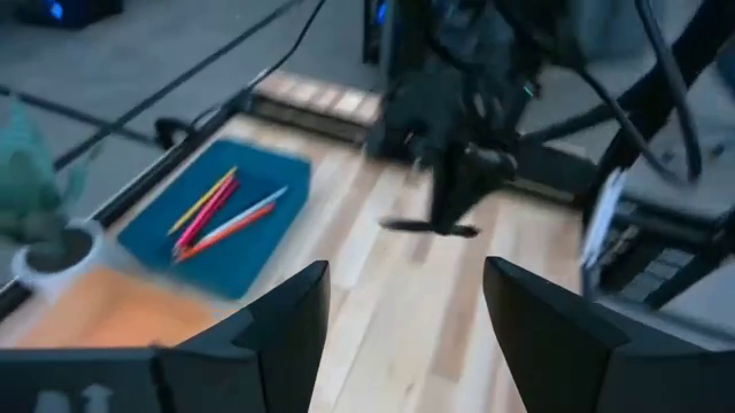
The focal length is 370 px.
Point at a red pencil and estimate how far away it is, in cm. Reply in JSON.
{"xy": [227, 187], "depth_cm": 65.7}
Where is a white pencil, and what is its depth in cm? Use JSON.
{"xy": [225, 225], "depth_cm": 59.5}
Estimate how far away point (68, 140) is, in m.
1.941
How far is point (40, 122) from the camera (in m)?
2.033
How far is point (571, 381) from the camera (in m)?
0.066
